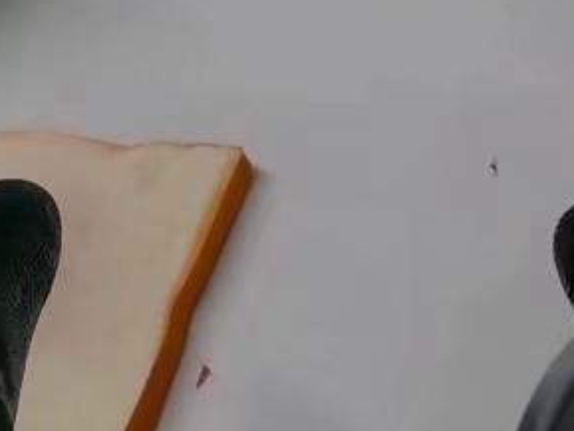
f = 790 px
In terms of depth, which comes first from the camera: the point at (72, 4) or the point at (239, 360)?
The point at (239, 360)
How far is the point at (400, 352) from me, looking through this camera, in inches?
Roughly 8.2in
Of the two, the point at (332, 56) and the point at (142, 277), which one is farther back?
The point at (332, 56)
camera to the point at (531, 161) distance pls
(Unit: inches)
Roughly 9.3in
